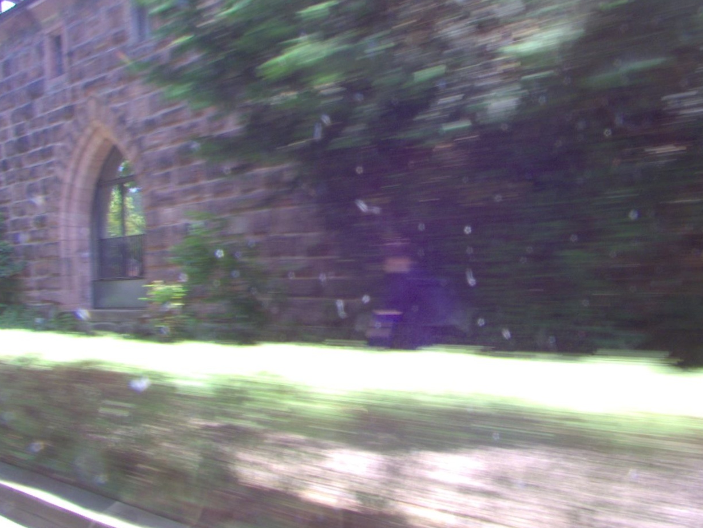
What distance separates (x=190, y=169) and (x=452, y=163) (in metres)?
8.10

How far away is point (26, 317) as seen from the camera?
50.0 ft

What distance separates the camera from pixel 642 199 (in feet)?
16.3

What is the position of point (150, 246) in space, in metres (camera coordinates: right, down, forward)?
(-4.55, -0.36, 13.66)

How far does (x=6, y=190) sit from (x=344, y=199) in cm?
1457

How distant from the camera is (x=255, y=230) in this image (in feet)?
37.7

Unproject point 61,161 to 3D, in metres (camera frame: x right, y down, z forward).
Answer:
(-7.55, -2.54, 16.15)

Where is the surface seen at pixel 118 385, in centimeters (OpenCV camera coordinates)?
(-128, 66, 329)

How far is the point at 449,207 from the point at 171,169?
8867 millimetres

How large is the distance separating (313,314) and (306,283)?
58 cm

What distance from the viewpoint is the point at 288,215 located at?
1098cm

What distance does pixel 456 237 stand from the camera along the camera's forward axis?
5976 mm

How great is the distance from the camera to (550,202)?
542 cm

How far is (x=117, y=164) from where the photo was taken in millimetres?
17316

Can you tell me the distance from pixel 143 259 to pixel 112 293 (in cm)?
170

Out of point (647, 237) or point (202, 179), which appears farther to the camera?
point (202, 179)

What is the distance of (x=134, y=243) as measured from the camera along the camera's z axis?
1519 centimetres

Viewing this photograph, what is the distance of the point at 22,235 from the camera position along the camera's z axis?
1754 cm

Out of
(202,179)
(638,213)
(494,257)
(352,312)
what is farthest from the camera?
(202,179)

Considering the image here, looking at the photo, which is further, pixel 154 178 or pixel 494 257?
pixel 154 178

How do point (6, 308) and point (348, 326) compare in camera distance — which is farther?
point (6, 308)

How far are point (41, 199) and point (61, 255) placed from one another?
1798 millimetres

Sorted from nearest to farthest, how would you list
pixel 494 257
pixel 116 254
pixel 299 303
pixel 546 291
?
pixel 494 257
pixel 546 291
pixel 299 303
pixel 116 254
